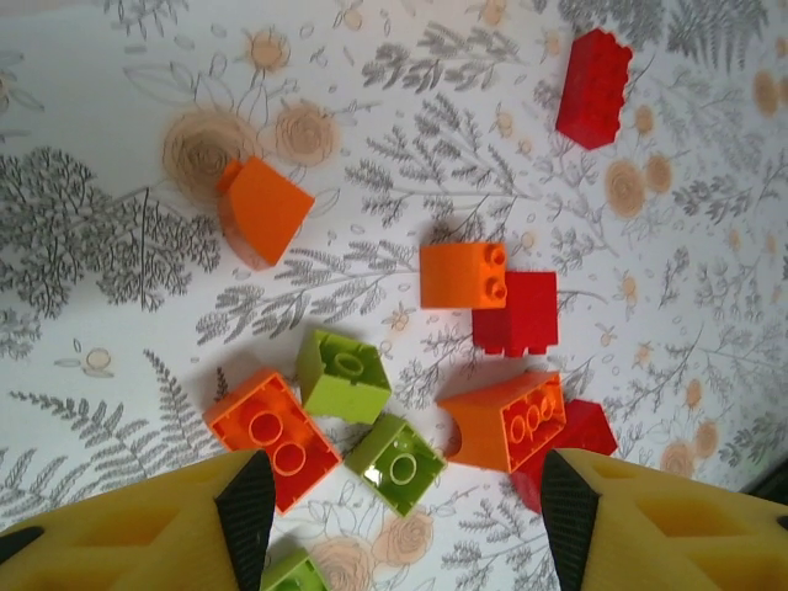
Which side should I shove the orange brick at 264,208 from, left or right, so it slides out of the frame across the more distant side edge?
left
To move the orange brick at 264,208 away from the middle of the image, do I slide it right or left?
left
